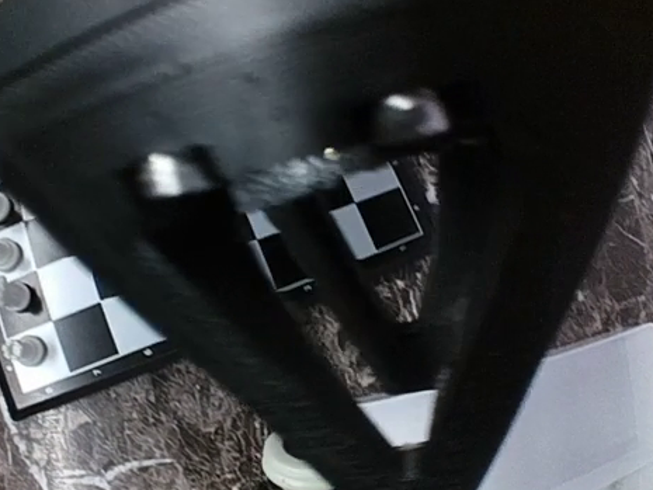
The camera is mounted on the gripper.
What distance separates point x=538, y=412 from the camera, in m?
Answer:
~0.298 meters
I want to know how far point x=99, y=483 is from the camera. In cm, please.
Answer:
~23.6 centimeters
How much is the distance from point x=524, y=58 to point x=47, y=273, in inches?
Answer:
~10.8 inches
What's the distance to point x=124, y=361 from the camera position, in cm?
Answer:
~24.2 centimeters
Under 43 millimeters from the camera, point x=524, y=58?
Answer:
yes
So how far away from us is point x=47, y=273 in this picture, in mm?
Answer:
~243 millimeters
